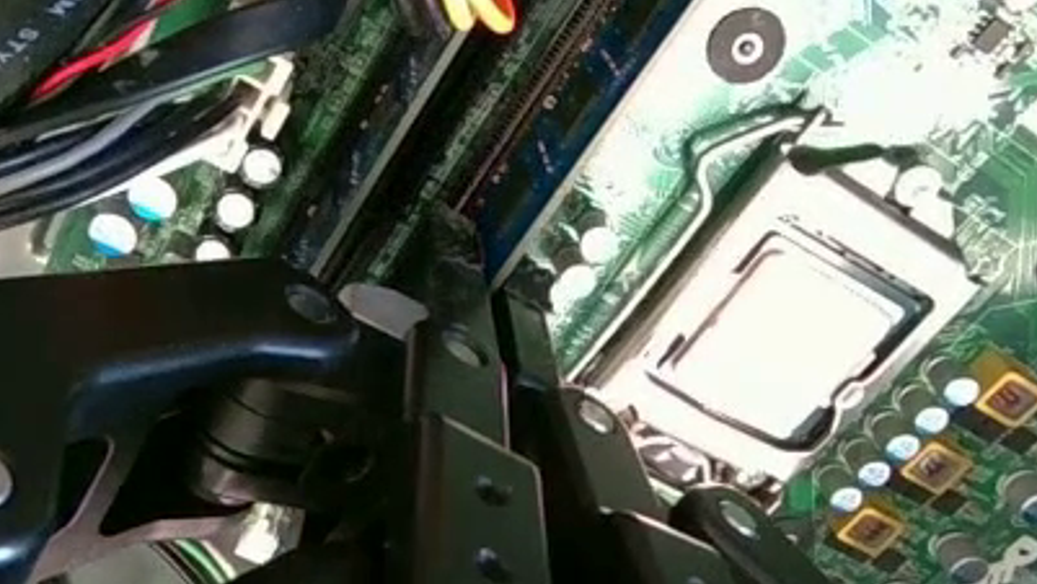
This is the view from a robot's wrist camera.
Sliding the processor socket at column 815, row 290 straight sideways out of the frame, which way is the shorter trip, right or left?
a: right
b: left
a
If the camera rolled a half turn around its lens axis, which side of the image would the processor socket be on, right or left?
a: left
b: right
a
